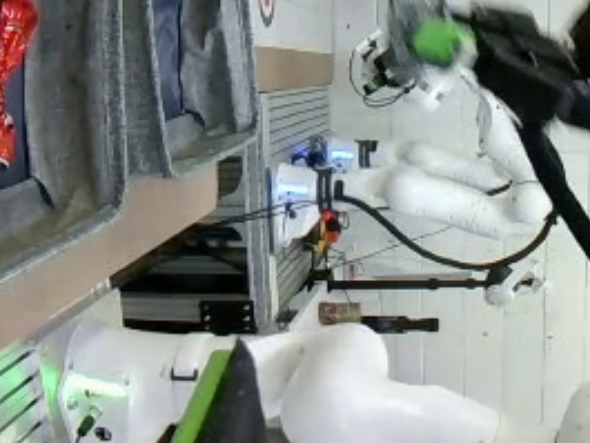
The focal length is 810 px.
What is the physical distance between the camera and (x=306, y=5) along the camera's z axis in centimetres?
258.4

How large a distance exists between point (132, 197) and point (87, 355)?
238mm

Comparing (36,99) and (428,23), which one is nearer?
(428,23)

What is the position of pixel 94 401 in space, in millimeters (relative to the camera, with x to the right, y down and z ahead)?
(-253, 224, 973)

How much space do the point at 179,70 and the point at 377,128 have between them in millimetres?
2489

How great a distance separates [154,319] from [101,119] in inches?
63.99

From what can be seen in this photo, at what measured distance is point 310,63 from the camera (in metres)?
2.674

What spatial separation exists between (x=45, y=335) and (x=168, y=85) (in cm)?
33.7

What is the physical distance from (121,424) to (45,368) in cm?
11.8

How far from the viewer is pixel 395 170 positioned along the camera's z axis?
2.255 metres

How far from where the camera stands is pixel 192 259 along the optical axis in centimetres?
269.1

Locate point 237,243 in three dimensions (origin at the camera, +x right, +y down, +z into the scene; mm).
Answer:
(-189, 73, 2614)

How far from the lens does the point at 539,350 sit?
3.832m

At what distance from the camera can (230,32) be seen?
0.978 meters

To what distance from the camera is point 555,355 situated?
3820mm

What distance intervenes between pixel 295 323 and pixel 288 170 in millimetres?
448

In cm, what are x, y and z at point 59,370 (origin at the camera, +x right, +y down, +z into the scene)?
(-29.7, 18.7, 97.2)

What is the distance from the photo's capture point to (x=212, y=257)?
8.710 feet

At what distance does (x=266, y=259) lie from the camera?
2.157 meters
